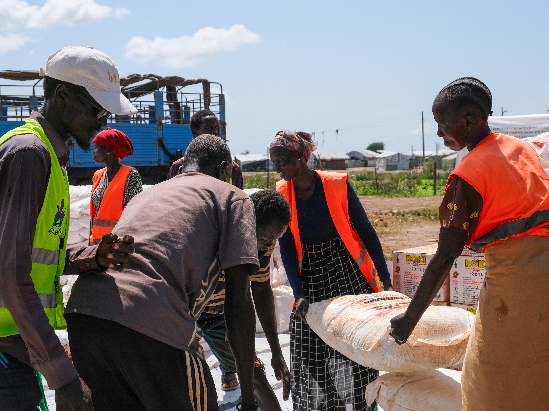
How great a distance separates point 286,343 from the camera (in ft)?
13.1

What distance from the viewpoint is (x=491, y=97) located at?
1784 mm

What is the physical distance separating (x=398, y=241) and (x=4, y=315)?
829cm

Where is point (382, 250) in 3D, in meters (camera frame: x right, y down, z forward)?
(0.58, 0.24, 2.69)

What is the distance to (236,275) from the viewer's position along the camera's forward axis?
5.12ft

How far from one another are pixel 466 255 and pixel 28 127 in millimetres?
2478

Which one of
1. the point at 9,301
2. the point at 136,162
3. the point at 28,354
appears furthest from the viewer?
the point at 136,162

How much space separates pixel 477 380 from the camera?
168cm

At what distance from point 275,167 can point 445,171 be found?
2445 centimetres

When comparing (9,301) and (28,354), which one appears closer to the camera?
(9,301)

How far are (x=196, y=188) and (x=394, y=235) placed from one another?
27.8 ft

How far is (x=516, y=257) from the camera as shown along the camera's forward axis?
63.2 inches

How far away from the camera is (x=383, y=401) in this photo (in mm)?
2178

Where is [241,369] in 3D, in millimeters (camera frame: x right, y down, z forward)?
(-107, 526, 1598)

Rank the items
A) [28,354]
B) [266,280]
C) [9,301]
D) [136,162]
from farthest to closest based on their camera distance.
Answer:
[136,162]
[266,280]
[28,354]
[9,301]

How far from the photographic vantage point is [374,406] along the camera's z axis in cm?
254

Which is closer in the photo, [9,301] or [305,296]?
[9,301]

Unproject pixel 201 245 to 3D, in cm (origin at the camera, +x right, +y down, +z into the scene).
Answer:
(-22, 12, 152)

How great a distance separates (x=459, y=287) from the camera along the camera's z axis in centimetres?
302

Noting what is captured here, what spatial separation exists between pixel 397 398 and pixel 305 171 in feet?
4.08

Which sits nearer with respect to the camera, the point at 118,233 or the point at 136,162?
the point at 118,233

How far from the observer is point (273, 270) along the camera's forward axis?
452 centimetres

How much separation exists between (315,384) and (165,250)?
152 centimetres
